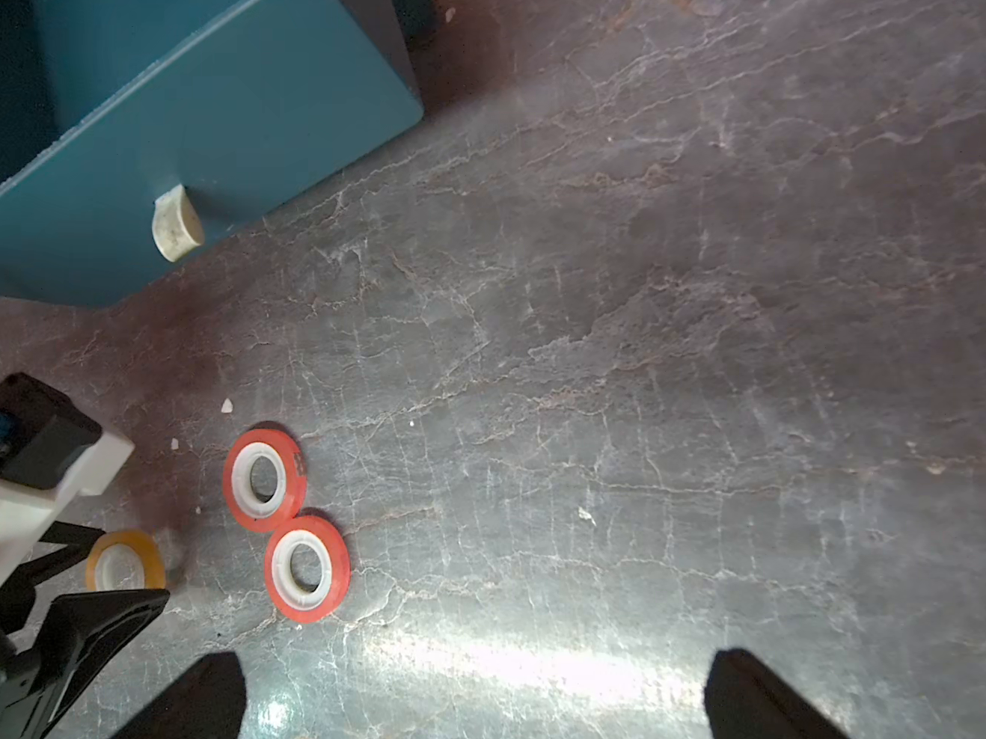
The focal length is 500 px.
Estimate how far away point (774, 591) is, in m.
0.201
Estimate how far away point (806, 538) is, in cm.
19.8
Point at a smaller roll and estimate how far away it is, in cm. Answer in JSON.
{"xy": [123, 553], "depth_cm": 29.8}
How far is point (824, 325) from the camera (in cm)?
19.9
